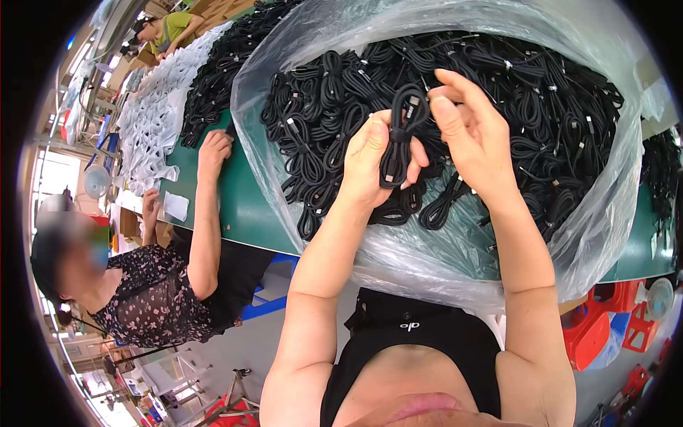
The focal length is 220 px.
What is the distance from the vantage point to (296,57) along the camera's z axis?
328 millimetres

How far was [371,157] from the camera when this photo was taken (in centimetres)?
21.3

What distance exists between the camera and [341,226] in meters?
0.276

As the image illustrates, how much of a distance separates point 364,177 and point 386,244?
149mm

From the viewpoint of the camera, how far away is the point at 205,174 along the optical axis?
388 millimetres

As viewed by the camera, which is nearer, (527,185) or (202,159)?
(527,185)

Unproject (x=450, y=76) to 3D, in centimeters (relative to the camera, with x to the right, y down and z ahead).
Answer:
(8.4, -13.0, 15.6)

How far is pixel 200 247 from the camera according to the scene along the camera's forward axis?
0.373 meters

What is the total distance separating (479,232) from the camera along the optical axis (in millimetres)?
319

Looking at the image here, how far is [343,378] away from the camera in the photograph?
0.205 meters

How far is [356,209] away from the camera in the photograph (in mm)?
257

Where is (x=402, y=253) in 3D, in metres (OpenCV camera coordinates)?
(0.067, 0.054, 0.331)

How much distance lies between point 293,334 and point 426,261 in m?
0.229

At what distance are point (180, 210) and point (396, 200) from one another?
59.5 centimetres

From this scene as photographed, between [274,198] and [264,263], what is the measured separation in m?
0.342

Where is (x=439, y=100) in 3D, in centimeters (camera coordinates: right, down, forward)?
(6.2, -9.1, 14.2)

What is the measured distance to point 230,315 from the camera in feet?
1.827

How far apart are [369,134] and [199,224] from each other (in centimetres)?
41.0

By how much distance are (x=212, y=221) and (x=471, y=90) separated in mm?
507
